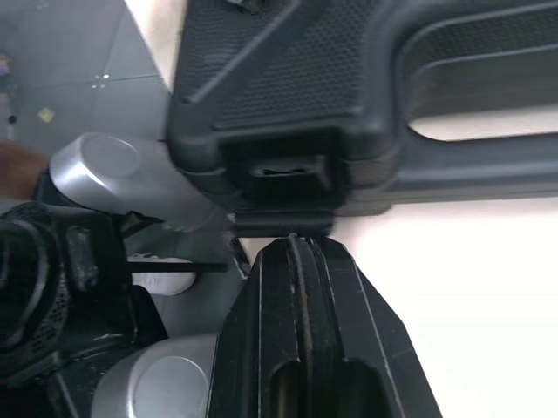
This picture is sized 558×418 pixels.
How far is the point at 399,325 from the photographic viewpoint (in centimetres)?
6.2

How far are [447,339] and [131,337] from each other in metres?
0.242

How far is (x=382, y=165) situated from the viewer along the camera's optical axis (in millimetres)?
85

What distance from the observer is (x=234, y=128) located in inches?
3.43

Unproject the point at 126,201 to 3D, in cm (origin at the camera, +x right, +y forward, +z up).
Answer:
(-15.1, 33.5, 0.7)

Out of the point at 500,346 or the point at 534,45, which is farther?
the point at 500,346

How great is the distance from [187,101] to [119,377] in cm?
20.3

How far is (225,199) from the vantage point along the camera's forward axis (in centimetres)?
10.7

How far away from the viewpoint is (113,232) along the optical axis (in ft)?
1.011

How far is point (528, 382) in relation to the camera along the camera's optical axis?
0.104 metres

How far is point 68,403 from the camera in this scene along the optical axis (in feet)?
0.739

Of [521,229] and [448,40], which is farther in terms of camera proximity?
[521,229]

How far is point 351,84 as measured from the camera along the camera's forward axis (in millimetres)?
80

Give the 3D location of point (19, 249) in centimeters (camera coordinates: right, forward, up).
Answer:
(-17.2, 22.2, -2.7)

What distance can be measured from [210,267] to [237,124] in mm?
909

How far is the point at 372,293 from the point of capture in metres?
0.067

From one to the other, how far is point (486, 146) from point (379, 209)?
39 millimetres

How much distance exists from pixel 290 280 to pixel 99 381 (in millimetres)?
236

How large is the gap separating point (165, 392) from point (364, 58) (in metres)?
0.229

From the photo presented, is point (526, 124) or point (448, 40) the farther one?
point (526, 124)

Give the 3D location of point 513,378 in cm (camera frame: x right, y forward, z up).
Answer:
(7.3, 10.5, -5.3)
